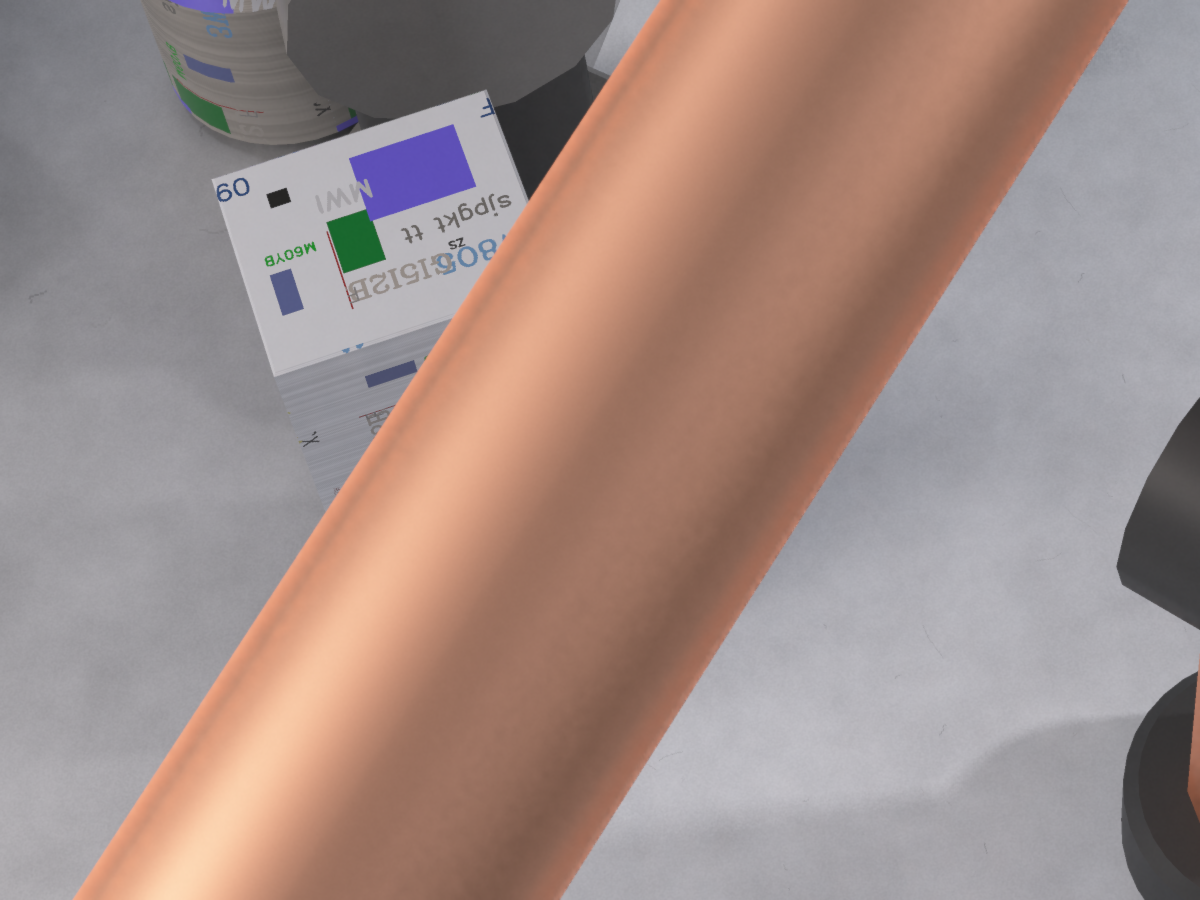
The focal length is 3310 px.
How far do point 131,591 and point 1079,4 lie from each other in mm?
654

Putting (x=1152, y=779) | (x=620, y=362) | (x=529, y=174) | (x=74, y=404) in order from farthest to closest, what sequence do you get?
1. (x=74, y=404)
2. (x=529, y=174)
3. (x=1152, y=779)
4. (x=620, y=362)

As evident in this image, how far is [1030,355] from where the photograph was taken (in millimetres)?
1014

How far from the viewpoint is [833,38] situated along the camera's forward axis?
15.04 inches

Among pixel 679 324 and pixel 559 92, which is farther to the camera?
pixel 559 92

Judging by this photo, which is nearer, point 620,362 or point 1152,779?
point 620,362

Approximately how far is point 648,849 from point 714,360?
581mm

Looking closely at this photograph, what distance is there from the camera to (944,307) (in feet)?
3.368

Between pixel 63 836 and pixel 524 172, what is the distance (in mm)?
236

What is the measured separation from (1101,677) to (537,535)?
0.605 meters

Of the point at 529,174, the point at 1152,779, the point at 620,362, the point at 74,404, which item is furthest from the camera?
the point at 74,404

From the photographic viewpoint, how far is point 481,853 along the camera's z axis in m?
0.374

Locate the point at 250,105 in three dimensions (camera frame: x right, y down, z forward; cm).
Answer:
(-11.2, -11.1, 106.3)

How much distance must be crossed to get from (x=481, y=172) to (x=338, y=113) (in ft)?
0.844

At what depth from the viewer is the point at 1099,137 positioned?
1052mm

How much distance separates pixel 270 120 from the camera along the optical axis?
3.508 ft

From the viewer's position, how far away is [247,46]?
103.6cm

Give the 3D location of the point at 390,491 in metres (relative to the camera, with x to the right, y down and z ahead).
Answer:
(-0.024, 0.005, 0.383)

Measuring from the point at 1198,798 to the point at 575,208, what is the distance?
538 millimetres

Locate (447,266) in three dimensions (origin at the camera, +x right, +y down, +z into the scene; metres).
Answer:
(-0.037, -0.045, 0.812)

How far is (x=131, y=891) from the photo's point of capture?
1.234 ft

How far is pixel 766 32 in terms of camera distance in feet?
1.261
